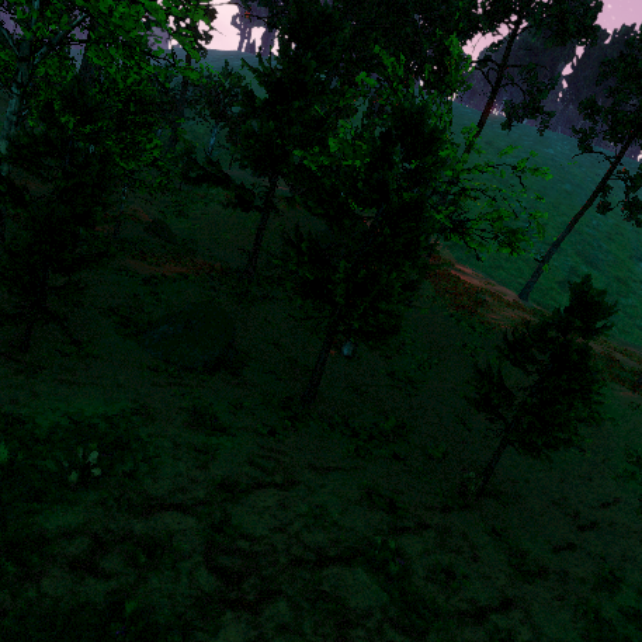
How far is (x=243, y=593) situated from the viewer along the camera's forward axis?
255 inches

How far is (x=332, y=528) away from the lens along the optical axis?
8481 mm

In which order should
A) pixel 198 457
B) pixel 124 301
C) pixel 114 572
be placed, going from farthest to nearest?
pixel 124 301 > pixel 198 457 > pixel 114 572

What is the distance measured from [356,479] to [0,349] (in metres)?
8.74

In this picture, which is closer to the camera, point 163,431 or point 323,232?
point 163,431

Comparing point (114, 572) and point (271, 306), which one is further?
point (271, 306)

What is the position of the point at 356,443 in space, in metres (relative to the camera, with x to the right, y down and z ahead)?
(0.98, 3.39, 12.14)

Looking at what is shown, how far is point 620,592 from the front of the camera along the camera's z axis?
32.0 feet

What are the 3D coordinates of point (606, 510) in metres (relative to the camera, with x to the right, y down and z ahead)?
(8.89, 5.93, 13.31)

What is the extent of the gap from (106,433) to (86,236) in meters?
15.1

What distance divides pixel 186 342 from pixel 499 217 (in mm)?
12845

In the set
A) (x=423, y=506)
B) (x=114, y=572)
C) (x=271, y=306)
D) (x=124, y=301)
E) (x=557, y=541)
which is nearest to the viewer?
(x=114, y=572)

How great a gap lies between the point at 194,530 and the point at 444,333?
17.2m

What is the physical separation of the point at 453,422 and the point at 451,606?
958 centimetres

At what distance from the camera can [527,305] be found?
32.8 metres

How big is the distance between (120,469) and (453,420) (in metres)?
12.3

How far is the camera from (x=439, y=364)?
20716mm

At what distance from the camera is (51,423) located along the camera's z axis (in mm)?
8691

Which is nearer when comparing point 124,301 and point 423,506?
point 423,506

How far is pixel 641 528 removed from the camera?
41.5 feet

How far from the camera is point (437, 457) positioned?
1282cm

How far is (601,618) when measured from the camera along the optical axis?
8508mm

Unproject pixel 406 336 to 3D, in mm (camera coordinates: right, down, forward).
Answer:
(4241, 829, 21932)
